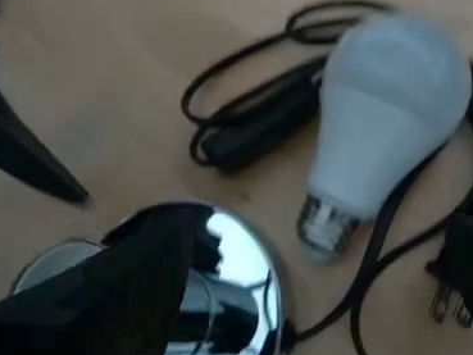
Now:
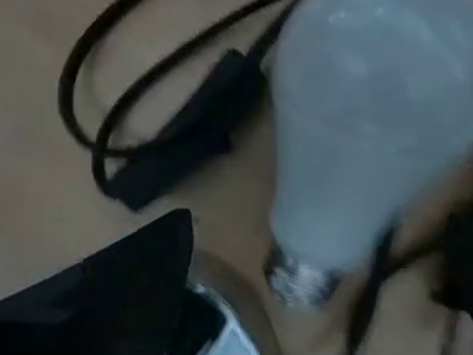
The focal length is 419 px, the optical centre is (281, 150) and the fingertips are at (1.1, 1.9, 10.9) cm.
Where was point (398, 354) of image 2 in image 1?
[392, 322]
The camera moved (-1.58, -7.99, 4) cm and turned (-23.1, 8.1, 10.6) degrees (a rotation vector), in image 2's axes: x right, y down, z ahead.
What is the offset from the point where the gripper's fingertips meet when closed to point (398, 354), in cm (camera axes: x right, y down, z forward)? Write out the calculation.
Match in image 1: (392, 322)
Lens distortion: small
With the camera's turn undone = (392, 322) rotated by (23.1, -8.1, -10.6) degrees = (337, 127)
Parallax in y = 127 - 354 = -227 px
Pixels from centre = 127 - 150 = -23 px
Depth = (focal length * move down - pixels from centre * move ahead) / parallax = (419 * (-7.99) - (-23) * 4) / (-227) = (-3347.81 - (-92)) / (-227) = -3255.81 / (-227) = 14.3 cm
Right of the camera = (x - centre x) * depth / focal length = (398 - 281) * 14.3 / 419 = 4.0 cm
Down from the camera = (y - centre y) * depth / focal length = (354 - 150) * 14.3 / 419 = 7.0 cm
From the fingertips = (right, down, depth) - fingertips = (4.0, 7.0, 14.3) - (1.1, 1.9, 10.9) = (2.9, 5.1, 3.4) cm
Between the fingers? no
